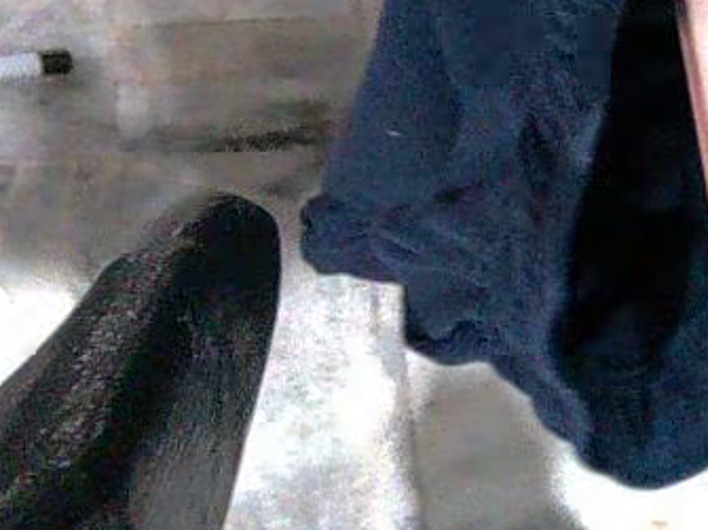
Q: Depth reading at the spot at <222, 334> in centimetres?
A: 8.2 cm
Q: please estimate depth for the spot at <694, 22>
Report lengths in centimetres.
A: 11.9 cm
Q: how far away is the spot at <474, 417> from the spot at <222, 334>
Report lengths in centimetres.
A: 66.4 cm
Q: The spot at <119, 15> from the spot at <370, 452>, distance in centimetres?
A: 50.9 cm
